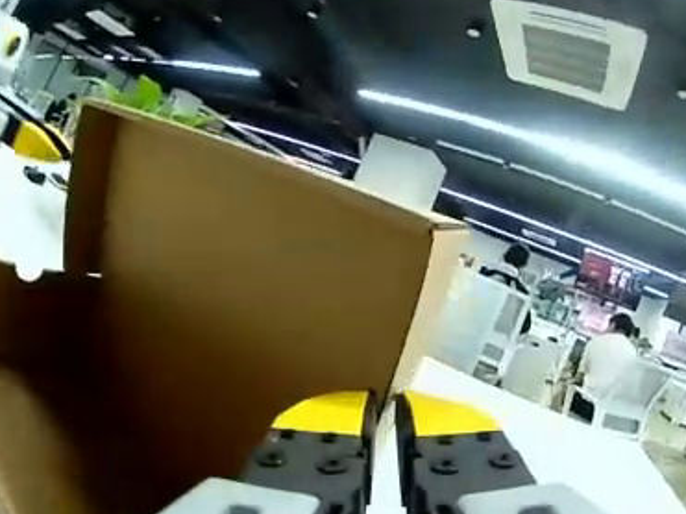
- Report the depth value at the spot at (677, 119).
A: 1.3 m
B: 2.8 m
C: 1.9 m
D: 4.0 m
- C
- Need depth of the spot at (463, 344) from the camera.
A: 1.0 m
B: 1.5 m
C: 2.3 m
- A
- Which has more distance from the camera: the box seen at (211, 302) or the spot at (376, 76)?
A: the spot at (376, 76)
B: the box seen at (211, 302)
- A
- Okay, the spot at (354, 126) versus the spot at (226, 0): which one's closer to the camera?
A: the spot at (226, 0)
B: the spot at (354, 126)
- A
- Which one is more distant from the lens: the spot at (659, 50) or the spot at (128, 60)?
A: the spot at (128, 60)
B: the spot at (659, 50)
- A
